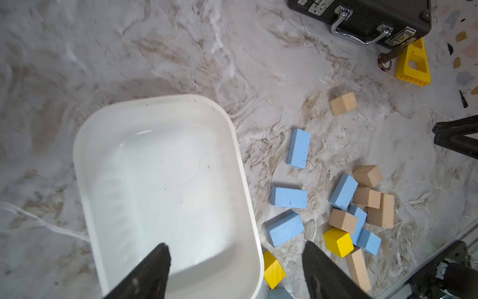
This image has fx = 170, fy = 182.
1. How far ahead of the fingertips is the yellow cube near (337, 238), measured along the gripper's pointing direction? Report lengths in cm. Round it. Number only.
13
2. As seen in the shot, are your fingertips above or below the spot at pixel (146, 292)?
Above
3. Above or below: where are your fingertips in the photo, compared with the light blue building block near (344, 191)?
Below
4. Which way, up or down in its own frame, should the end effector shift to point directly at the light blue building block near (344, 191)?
down
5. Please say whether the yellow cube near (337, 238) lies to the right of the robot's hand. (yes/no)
Yes
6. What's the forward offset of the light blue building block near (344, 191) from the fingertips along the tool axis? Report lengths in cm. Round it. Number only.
18
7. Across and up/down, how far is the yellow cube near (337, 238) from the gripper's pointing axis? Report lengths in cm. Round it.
17 right / 16 down
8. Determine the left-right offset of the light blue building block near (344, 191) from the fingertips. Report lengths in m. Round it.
0.20 right
